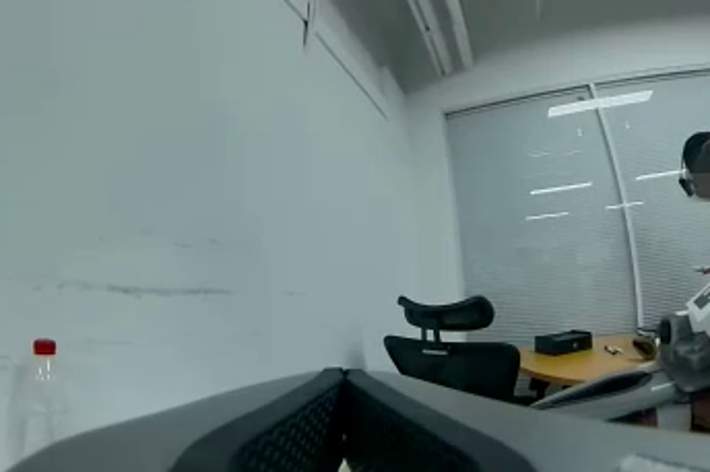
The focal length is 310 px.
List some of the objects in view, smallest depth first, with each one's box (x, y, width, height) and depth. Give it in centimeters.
1. wooden desk: [520, 336, 132, 51], 89.0 cm
2. black office chair: [384, 297, 136, 105], 89.2 cm
3. black box: [535, 330, 57, 27], 111.5 cm

